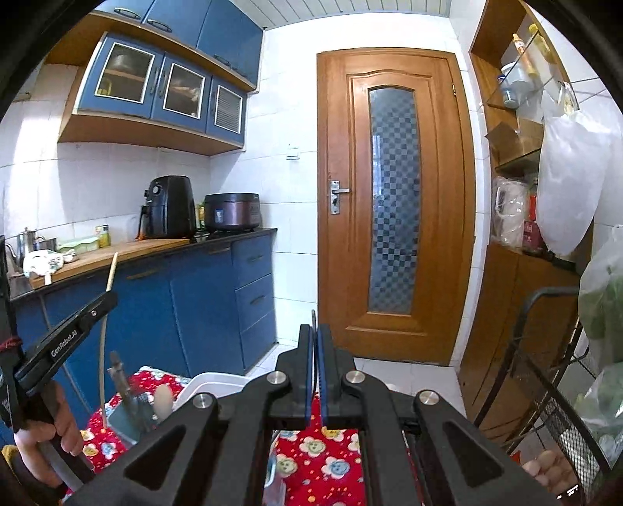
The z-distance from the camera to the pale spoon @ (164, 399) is 19.4 cm.
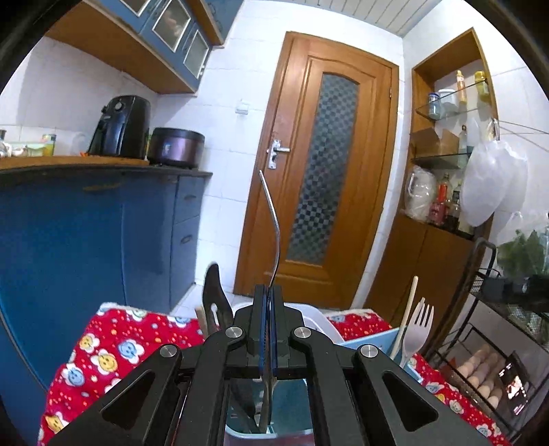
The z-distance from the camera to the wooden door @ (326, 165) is 121.9 cm.
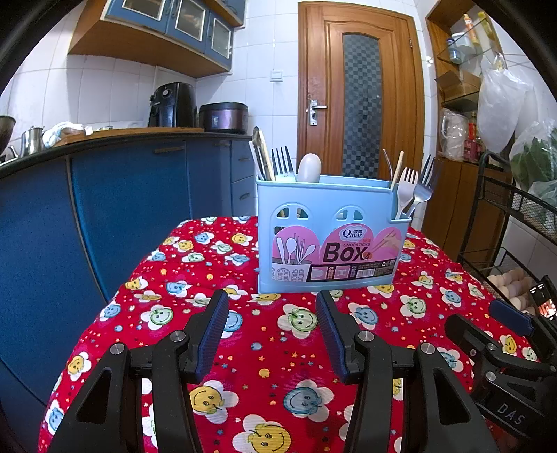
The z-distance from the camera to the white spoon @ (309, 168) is 24.6 cm.
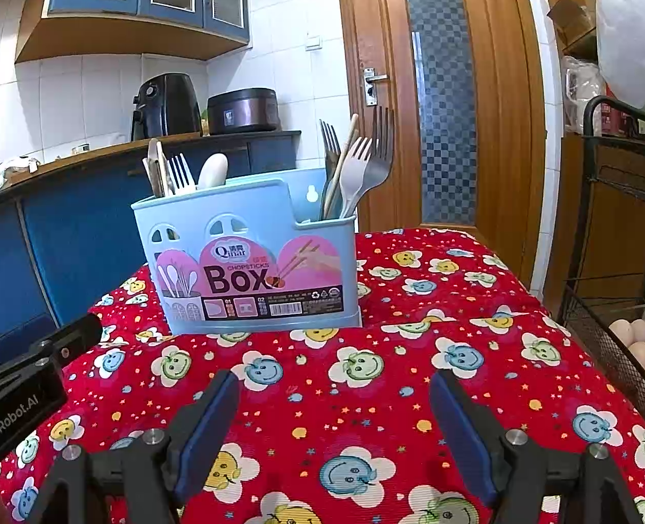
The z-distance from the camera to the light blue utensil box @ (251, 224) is 22.9 cm.
